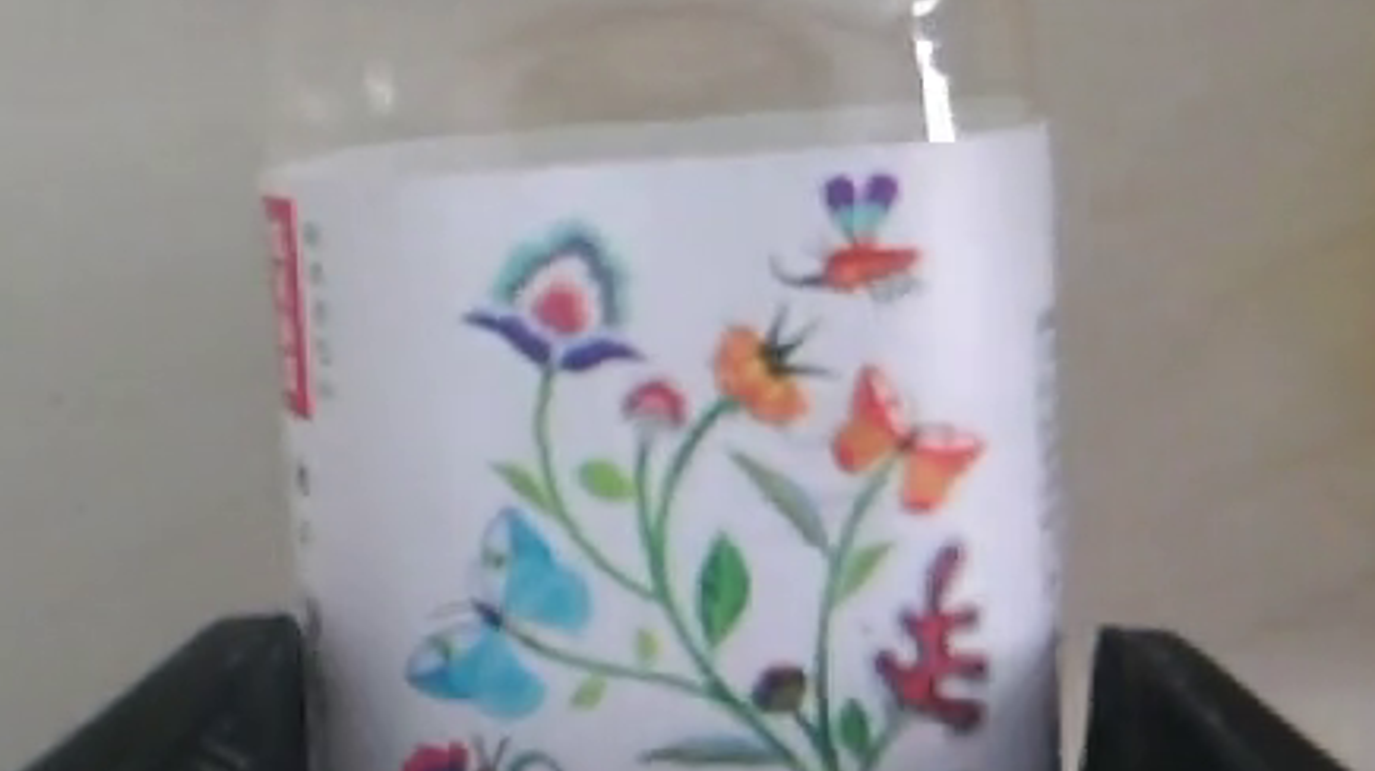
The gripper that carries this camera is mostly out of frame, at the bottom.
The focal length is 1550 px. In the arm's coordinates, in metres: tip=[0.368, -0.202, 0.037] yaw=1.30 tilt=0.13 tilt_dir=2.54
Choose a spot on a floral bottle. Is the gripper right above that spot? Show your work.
Floral bottle: at (671, 589)
Spot straight below the gripper: (716, 739)
Offset right in the image ≈ -0.004 m
Offset up in the image ≈ 0.015 m
Image right, in the arm's axes = (cos(yaw), sin(yaw)) = (cos(1.30), sin(1.30)) = (0.267, 0.964)
Image up, in the arm's axes = (-sin(yaw), cos(yaw)) = (-0.964, 0.267)
Move = offset right * image right + offset up * image up = -0.004 * (0.267, 0.964) + 0.015 * (-0.964, 0.267) = (-0.016, 0.000) m
Goal = tip + move = (0.368, -0.202) + (-0.016, 0.000) = (0.352, -0.202) m
Length of the move = sqrt((-0.016)^2 + 0.000^2) = 0.016 m
Lined up (within 0.02 m)? 0.016 < 0.02, so yes
